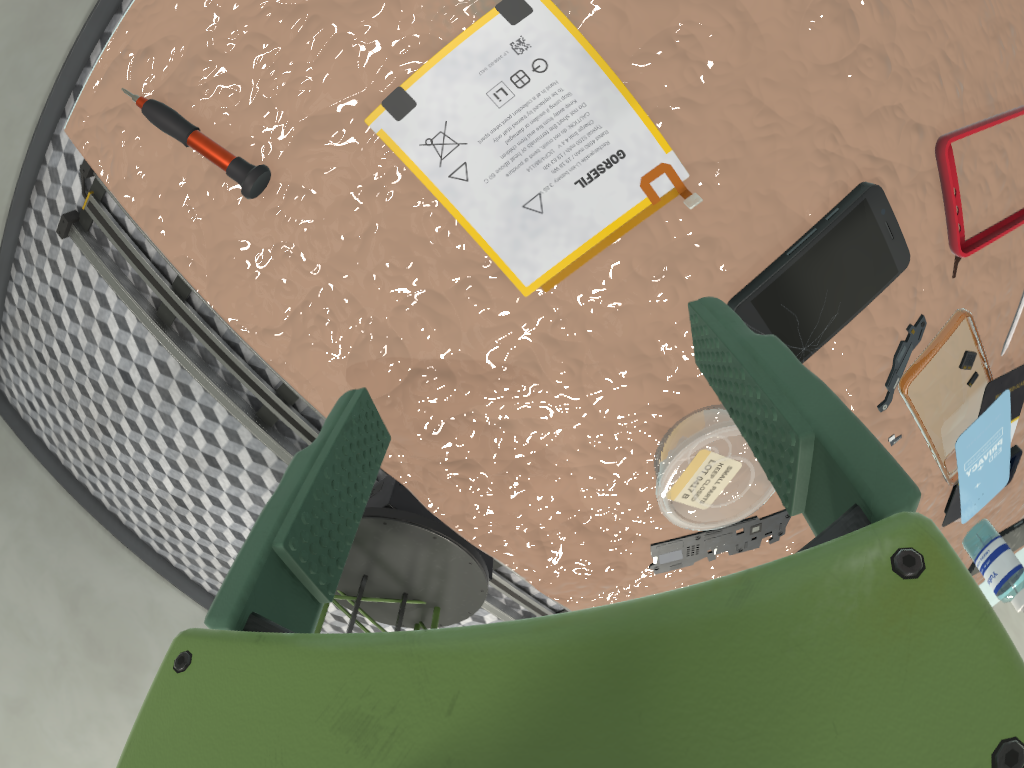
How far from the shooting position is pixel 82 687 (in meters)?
0.960

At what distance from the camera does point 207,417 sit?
1206mm

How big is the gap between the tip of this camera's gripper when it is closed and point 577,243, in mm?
91

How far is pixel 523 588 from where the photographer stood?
60.28 inches

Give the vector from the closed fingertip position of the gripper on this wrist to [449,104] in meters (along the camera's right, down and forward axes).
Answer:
(-0.032, -0.118, 0.031)

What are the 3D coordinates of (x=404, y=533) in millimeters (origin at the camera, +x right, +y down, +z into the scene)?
(-249, 346, 1029)

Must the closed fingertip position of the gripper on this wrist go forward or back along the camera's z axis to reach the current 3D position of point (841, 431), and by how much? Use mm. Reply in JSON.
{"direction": "back", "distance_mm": 78}

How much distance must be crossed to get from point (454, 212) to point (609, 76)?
0.093 metres

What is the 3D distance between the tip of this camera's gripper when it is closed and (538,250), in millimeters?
87

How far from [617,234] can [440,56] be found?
11.4 cm

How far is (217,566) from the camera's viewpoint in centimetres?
159.3

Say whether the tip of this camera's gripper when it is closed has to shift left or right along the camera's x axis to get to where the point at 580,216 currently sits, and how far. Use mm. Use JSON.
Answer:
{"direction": "right", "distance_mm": 26}

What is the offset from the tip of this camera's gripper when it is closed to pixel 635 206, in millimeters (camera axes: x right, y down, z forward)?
(51, -78, 52)

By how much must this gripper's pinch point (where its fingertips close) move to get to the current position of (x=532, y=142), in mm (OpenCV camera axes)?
(4, -102, 39)

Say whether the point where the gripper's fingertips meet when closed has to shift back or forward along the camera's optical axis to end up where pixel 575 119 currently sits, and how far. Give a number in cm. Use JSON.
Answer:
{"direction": "forward", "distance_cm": 3.3}

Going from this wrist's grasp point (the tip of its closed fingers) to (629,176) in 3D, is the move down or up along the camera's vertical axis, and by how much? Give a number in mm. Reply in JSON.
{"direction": "up", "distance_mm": 90}

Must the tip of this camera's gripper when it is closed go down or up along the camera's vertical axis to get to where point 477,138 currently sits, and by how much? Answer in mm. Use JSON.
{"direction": "up", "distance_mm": 104}

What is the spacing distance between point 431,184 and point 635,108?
3.82 inches

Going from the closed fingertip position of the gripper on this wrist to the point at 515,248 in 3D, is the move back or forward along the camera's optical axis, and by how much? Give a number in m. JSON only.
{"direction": "forward", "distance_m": 0.064}

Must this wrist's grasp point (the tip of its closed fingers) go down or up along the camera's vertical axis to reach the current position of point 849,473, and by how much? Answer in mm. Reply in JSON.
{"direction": "down", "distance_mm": 17}
